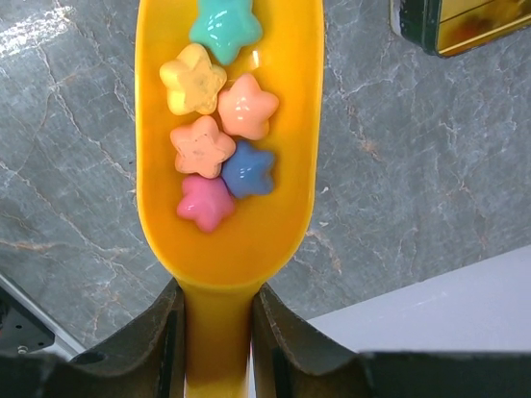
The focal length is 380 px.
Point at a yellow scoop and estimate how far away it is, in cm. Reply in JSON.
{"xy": [221, 266], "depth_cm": 12.0}
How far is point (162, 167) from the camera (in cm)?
12.5
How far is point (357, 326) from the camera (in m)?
0.551
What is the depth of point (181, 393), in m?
0.118
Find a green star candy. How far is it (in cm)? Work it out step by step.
Pixel: (225, 26)
Endpoints: (189, 32), (262, 32)
Span in the image = 262 − 189 = 73 px
True span ≈ 2.2 cm
Distance from the camera = focal length × true span / span in the image = 380 × 2.2 / 73 = 11.5 cm
